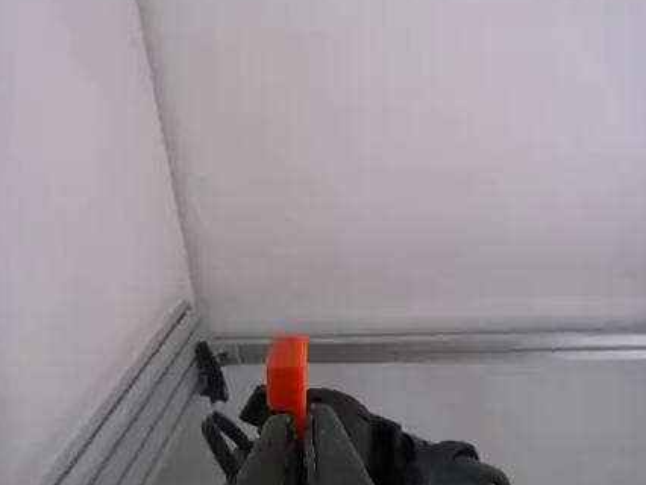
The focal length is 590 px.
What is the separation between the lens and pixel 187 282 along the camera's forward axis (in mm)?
987

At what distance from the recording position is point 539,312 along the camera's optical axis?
3.113 feet

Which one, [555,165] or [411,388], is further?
[411,388]

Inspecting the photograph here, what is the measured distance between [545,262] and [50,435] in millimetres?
717

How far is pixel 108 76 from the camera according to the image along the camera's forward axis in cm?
75.3

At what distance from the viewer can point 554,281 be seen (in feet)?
3.04

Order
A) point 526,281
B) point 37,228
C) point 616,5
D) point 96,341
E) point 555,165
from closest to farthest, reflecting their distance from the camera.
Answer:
point 37,228
point 96,341
point 616,5
point 555,165
point 526,281

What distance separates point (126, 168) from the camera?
0.79 metres

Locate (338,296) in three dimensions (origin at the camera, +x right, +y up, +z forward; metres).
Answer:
(0.025, -0.088, 0.981)

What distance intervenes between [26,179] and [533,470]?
31.68 inches

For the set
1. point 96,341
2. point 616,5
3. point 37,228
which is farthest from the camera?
point 616,5

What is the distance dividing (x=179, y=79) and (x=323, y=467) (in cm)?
89.0

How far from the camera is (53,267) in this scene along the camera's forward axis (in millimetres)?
622

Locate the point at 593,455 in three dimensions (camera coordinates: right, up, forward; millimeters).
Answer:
(422, -333, 946)

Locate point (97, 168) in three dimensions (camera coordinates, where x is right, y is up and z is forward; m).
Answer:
(-0.280, 0.091, 0.720)

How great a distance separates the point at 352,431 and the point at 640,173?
0.73m

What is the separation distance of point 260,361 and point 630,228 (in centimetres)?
61.3

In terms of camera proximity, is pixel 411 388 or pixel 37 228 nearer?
pixel 37 228

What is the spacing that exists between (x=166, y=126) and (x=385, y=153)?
1.132 ft

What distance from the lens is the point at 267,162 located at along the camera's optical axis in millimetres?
918

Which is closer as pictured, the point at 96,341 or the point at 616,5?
the point at 96,341

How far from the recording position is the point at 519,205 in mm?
891

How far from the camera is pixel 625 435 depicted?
945 millimetres
